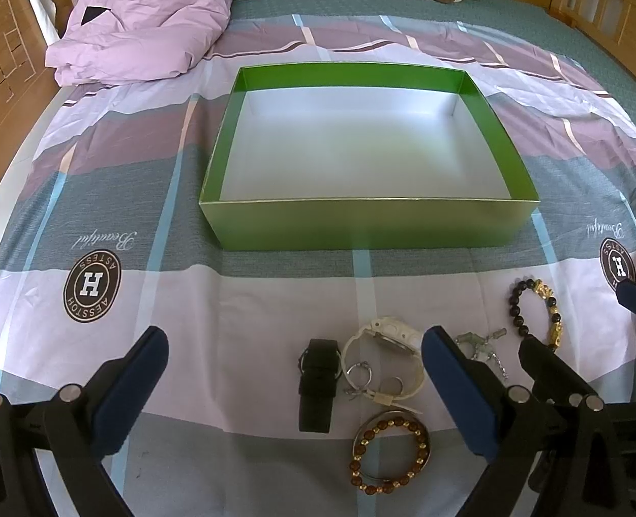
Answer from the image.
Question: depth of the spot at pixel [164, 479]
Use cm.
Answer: 17.5 cm.

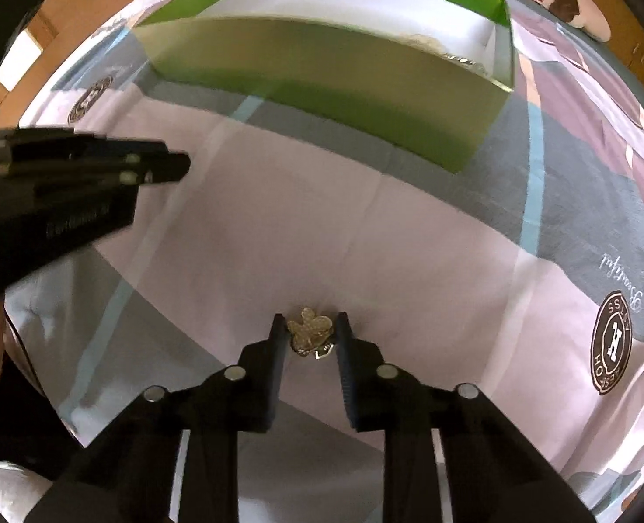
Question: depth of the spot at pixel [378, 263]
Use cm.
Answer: 13.1 cm.

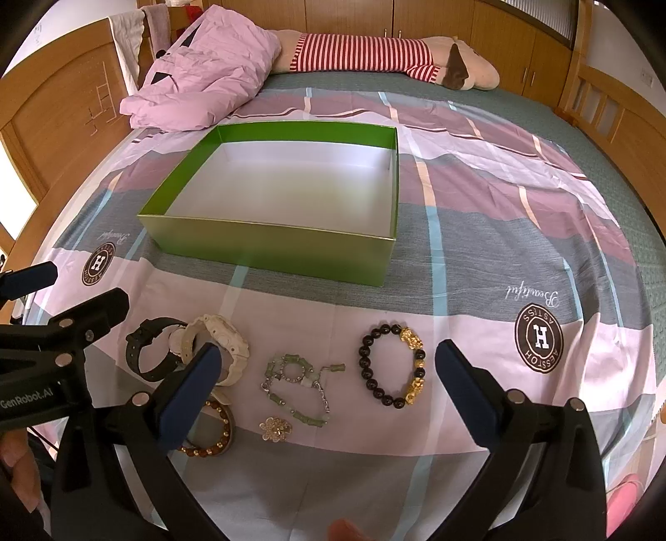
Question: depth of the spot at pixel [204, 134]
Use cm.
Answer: 46.5 cm.

